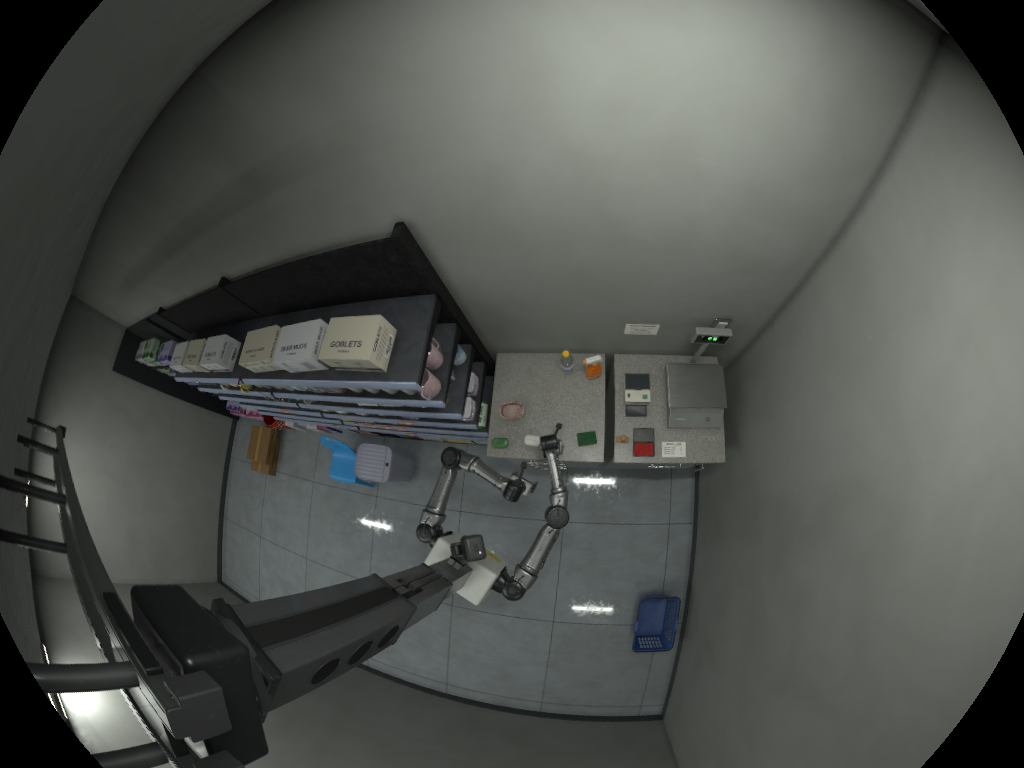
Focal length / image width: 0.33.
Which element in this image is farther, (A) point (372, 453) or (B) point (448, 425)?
(A) point (372, 453)

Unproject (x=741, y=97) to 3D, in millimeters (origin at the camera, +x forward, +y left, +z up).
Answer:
(413, -489, 611)

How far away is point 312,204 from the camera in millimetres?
844

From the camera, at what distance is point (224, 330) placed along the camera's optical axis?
5.095 ft

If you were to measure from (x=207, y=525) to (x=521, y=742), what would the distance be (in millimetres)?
4107

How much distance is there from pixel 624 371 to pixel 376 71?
64.98 inches

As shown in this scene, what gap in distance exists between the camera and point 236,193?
0.733m

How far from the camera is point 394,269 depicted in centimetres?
110.7

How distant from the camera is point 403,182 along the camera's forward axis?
79.2 centimetres

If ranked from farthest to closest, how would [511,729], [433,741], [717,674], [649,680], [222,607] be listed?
[649,680] → [511,729] → [433,741] → [717,674] → [222,607]

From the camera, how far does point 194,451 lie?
2677mm

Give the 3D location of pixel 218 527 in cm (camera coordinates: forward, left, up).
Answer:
(285.4, 371.2, -181.5)

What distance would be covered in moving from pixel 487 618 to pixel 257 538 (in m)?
2.757

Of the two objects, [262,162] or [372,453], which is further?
[372,453]

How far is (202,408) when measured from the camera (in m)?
2.834

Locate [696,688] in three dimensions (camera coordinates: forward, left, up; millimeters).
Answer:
(1261, -1148, -1894)

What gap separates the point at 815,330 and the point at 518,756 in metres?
2.868

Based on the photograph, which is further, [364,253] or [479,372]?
[479,372]

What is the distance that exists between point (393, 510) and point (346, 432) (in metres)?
0.903

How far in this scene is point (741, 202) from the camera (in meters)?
0.694

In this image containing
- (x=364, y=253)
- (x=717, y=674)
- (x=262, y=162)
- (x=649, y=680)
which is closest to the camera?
(x=262, y=162)

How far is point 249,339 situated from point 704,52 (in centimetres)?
191.6

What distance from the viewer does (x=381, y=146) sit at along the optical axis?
2.188 feet
